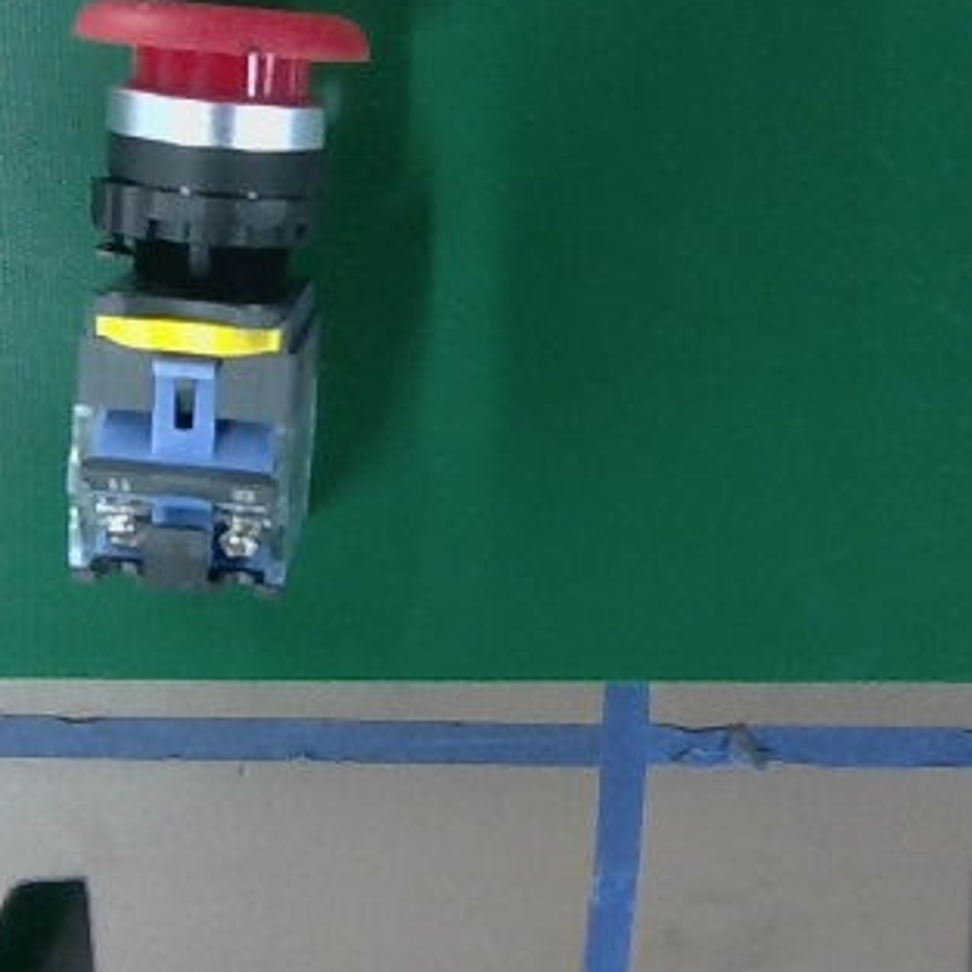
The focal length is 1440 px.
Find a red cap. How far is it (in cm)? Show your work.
Pixel: (200, 51)
Edge pixels: (216, 97), (225, 7)
Size in pixels = sqrt((225 - 216)**2 + (97 - 7)**2) = 90 px
Actual size ~ 1.1 cm
Depth = focal length * actual size / size in pixels = 1440 * 1.1 / 90 = 17.6 cm
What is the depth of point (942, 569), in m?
0.227
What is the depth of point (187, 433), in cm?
18.5
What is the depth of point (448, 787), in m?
0.314
